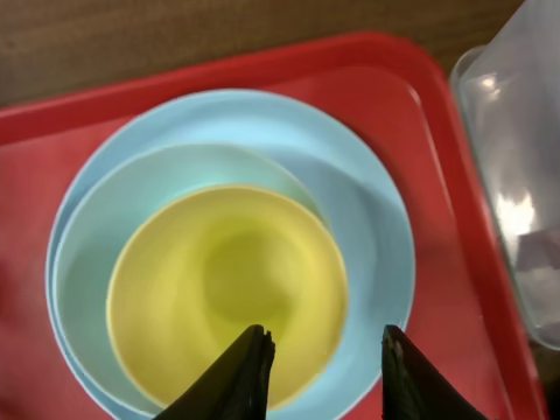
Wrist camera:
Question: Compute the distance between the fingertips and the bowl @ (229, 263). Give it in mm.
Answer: 108 mm.

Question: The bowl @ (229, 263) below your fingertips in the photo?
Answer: No.

